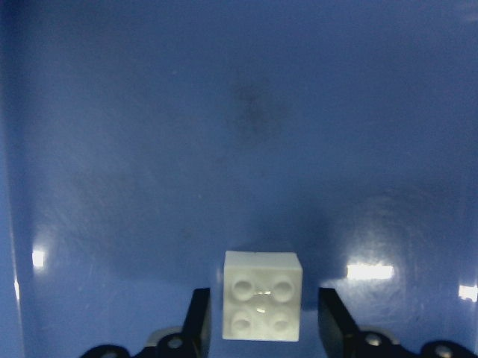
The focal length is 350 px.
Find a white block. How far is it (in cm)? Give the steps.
Position in the image: (263, 281)
Endpoints: (261, 339), (263, 253)
Size in the image = √((263 - 261)² + (339 - 253)²) = 86 px
Actual size ≈ 3.6 cm
Distance = focal length · actual size / size in the image = 350 · 3.6 / 86 = 14.7 cm
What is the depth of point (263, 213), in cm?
15.8
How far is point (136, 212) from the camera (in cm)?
15.9
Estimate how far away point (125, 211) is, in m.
0.16
